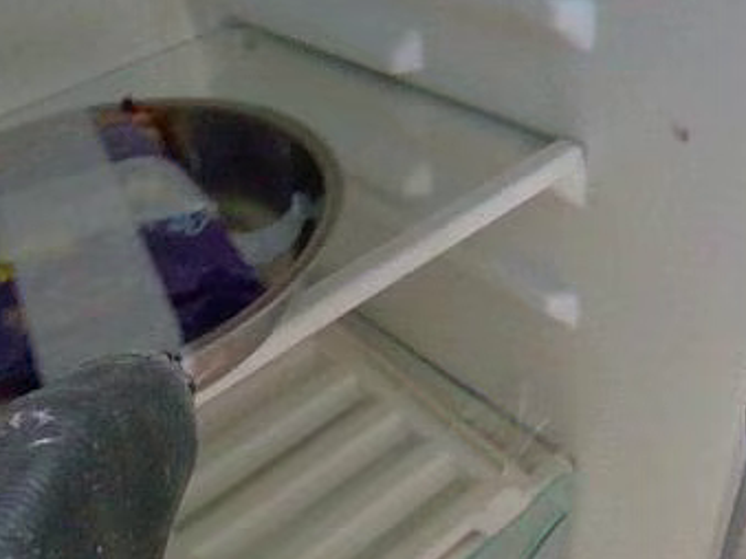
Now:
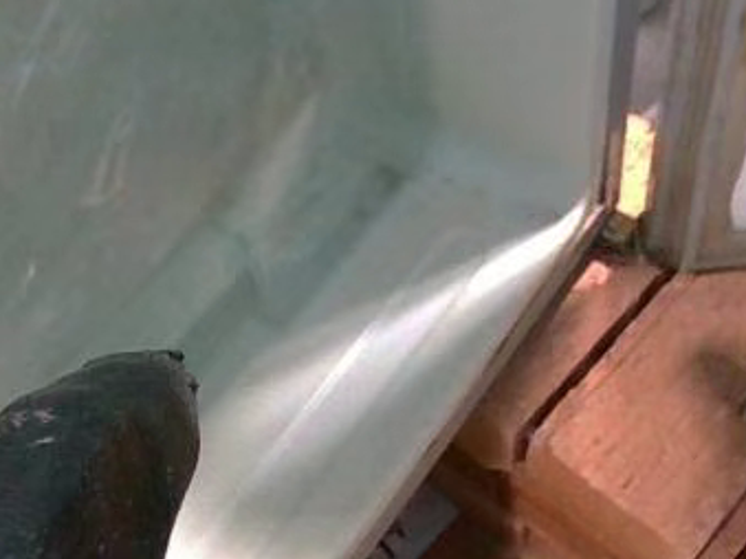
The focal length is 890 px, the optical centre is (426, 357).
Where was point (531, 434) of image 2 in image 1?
out of view
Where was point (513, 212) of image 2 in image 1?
out of view
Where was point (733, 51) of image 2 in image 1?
out of view
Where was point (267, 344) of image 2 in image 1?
out of view
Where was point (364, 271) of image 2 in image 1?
out of view
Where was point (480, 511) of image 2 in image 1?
out of view
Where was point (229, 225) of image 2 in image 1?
out of view
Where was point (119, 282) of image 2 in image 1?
out of view
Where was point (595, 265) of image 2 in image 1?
out of view
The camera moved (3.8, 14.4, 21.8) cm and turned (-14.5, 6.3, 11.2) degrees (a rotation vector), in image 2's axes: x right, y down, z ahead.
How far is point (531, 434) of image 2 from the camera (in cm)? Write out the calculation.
In image 1: out of view, so can't triangulate
Depth by eye ≈ 43.0 cm
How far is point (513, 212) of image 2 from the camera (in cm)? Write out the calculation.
In image 1: out of view, so can't triangulate
Depth by eye ≈ 41.6 cm
